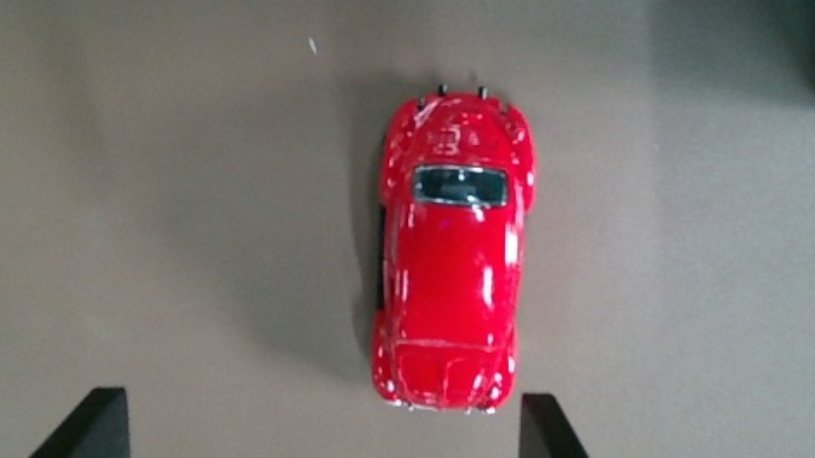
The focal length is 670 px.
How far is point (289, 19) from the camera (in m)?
0.204
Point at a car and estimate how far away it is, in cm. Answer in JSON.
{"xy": [457, 178], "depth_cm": 18.5}
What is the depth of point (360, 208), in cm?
22.1
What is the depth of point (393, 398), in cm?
21.8
